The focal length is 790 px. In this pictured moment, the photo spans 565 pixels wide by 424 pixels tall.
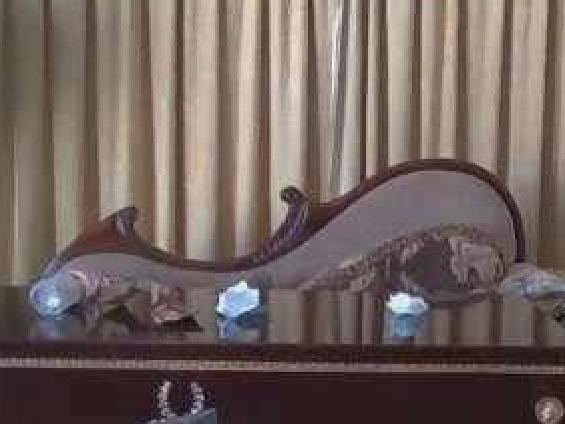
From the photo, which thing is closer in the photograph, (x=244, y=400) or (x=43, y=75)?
(x=244, y=400)

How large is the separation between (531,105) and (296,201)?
118.2 cm

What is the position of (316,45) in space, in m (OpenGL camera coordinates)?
(0.149, 0.682, -3.255)

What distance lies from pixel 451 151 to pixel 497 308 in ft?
6.423

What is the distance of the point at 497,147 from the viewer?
10.740ft

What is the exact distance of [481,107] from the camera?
128.57 inches

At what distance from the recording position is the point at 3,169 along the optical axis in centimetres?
337.9

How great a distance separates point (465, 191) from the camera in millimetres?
2687

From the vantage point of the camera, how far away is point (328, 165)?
3.293 metres

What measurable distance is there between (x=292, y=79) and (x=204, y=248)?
787 millimetres

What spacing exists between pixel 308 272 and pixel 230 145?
0.840 metres

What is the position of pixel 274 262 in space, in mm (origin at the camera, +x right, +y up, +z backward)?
(-20, -176, -2766)

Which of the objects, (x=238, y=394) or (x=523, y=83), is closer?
(x=238, y=394)

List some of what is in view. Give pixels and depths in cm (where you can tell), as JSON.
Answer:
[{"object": "crumpled white paper", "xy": [236, 300], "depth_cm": 130.8}, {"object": "clear bottle", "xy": [55, 292]}, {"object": "brownish wrapper", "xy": [161, 304], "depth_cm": 131.1}]

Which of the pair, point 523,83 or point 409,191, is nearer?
point 409,191

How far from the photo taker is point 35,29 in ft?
10.916

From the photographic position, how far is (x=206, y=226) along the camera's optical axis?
331.9 centimetres

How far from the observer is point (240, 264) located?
277.7 cm
